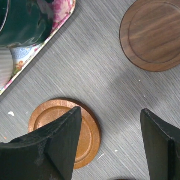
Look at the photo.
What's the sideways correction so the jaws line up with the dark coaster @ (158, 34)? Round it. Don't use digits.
Right six centimetres
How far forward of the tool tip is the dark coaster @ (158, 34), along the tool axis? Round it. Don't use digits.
Nine centimetres
